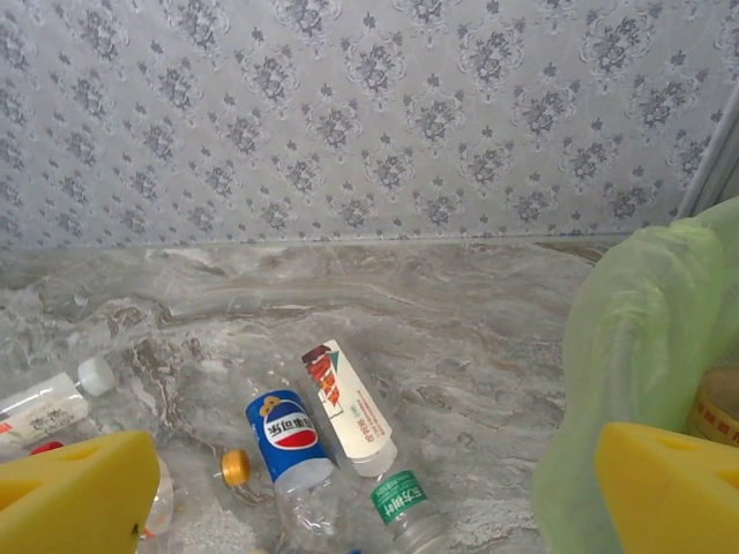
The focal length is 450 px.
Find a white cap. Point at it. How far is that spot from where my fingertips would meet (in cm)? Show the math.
Where the fingertips would meet: pixel (376, 448), depth ≈ 9.3 cm
White cap: pixel (96, 375), depth ≈ 47.8 cm
Forward = object depth - fingertip depth = 47.8 - 9.3 = 38.5 cm
Right of the fingertips ≈ -29.5 cm
Down from the fingertips ≈ 7.0 cm
Distance = sqrt(forward^2 + right^2 + down^2) = sqrt(38.5^2 + (-29.5)^2 + 7.0^2) = 49.0 cm
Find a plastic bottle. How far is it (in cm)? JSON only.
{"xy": [31, 414], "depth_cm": 46.8}
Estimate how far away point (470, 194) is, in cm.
57.3
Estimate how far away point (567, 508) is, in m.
0.15
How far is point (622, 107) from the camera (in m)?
0.47
